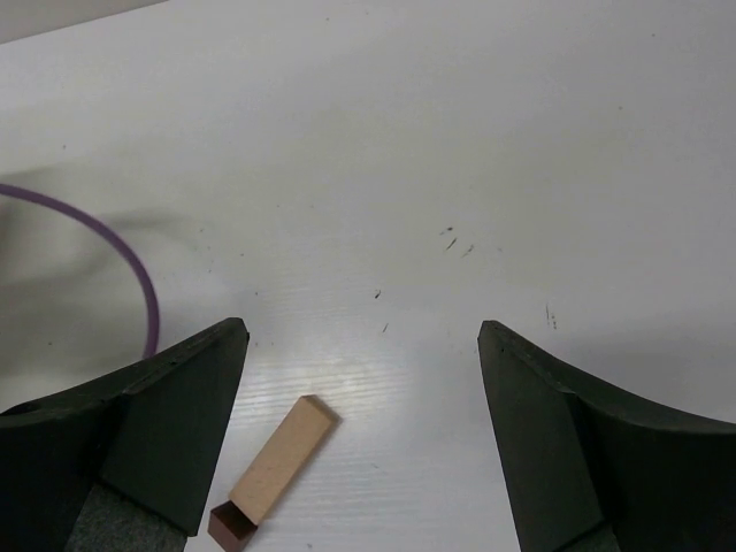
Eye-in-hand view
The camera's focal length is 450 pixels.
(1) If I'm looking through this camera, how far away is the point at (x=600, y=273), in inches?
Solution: 12.4 in
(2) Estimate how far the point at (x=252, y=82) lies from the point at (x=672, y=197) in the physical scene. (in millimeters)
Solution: 358 mm
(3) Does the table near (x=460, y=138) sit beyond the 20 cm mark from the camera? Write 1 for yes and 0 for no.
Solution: 1
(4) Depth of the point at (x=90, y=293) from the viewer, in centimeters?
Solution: 39.4 cm
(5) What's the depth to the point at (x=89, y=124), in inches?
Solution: 17.2 in
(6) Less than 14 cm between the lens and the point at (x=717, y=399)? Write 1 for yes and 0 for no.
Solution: 0
